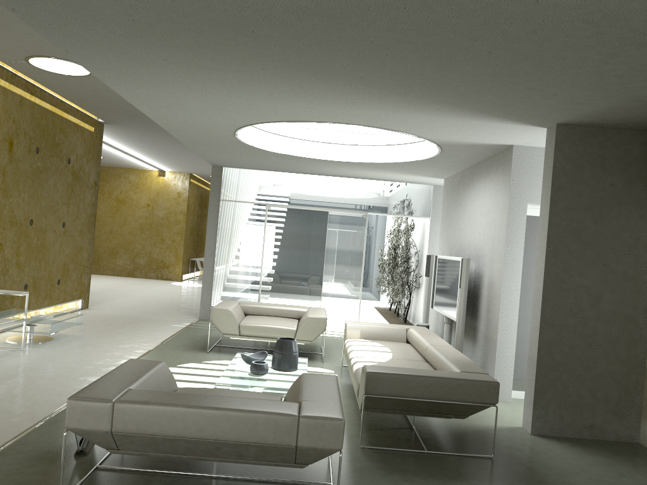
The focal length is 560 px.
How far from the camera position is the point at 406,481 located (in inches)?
143

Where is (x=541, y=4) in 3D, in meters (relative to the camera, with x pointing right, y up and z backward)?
(1.03, 1.12, -2.64)

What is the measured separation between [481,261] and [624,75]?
3.40 meters

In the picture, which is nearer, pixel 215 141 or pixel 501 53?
pixel 501 53

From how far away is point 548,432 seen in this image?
4.84 metres

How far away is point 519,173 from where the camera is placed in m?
5.89

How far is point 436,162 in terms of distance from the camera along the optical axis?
7.46 meters

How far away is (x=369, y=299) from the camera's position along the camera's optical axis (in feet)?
52.4

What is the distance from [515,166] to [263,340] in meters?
3.64

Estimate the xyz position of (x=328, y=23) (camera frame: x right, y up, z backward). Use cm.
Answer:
(3, 120, -308)

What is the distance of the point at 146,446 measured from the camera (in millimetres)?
3048

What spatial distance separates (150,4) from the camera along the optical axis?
9.90ft

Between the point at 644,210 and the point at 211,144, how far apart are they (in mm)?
5151

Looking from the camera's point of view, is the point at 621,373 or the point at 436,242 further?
the point at 436,242

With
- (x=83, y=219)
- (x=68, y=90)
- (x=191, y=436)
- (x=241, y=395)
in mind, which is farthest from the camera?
(x=83, y=219)

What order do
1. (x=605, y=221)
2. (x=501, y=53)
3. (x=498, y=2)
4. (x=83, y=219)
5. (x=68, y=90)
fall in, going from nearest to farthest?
(x=498, y=2) < (x=501, y=53) < (x=605, y=221) < (x=68, y=90) < (x=83, y=219)

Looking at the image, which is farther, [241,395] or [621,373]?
[621,373]

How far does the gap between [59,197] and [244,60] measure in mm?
5873

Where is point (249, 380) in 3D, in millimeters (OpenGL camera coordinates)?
(-673, -1252, -5082)

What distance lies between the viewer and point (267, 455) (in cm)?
305

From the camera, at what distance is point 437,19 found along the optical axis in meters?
2.90

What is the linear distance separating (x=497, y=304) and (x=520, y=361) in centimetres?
70

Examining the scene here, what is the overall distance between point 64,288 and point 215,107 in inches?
206
